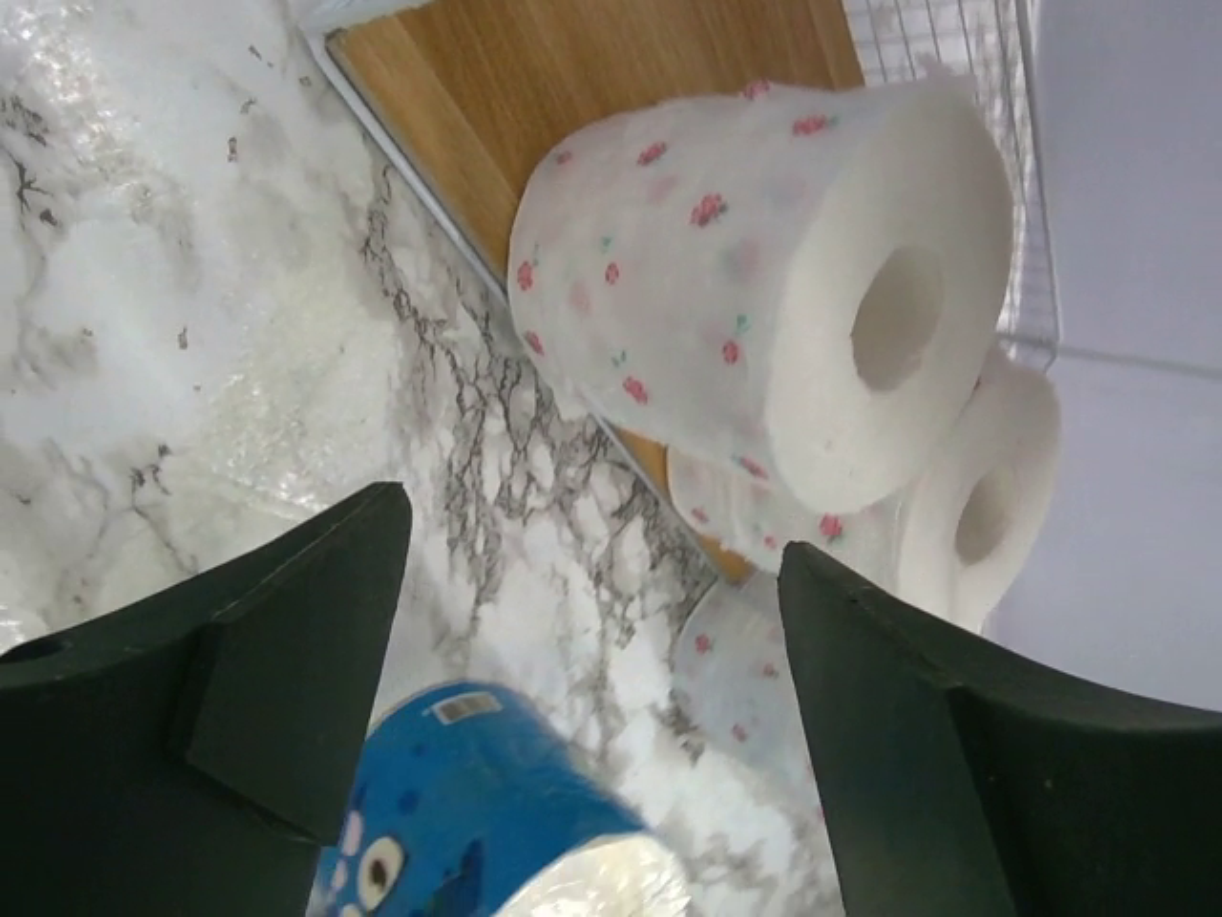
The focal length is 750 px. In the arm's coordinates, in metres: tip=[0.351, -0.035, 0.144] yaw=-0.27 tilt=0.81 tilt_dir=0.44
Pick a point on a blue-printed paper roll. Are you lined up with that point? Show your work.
Blue-printed paper roll: pixel (478, 816)
Where the gripper would land, going straight down: (347, 406)
Offset right in the image ≈ 0.001 m
Offset up in the image ≈ -0.124 m
Image right, in the arm's axes = (cos(yaw), sin(yaw)) = (cos(-0.27), sin(-0.27)) = (0.964, -0.267)
Image up, in the arm's axes = (-sin(yaw), cos(yaw)) = (0.267, 0.964)
Move = offset right × image right + offset up × image up = 0.001 × (0.964, -0.267) + (-0.124) × (0.267, 0.964) = (-0.032, -0.120) m
New position = tip + move = (0.351, -0.035) + (-0.032, -0.120) = (0.319, -0.155) m
Distance to move = √((-0.032)² + (-0.120)²) = 0.124 m
Lined up (within 0.02 m)? 0.124 ≥ 0.02, so no
